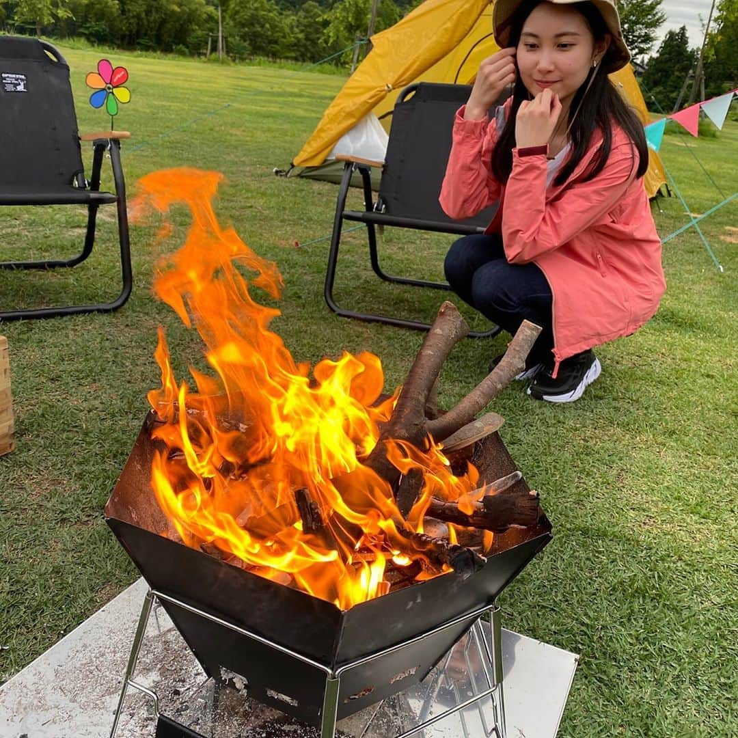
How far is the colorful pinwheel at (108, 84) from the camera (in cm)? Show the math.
Endpoints: (108, 59), (108, 115)
Real size ~ 29.5 cm
Size in the image = 115 - 59 = 56 px
Focal length ~ 660 px
Depth = focal length * real size / size in the image = 660 * 29.5 / 56 = 347.7 cm
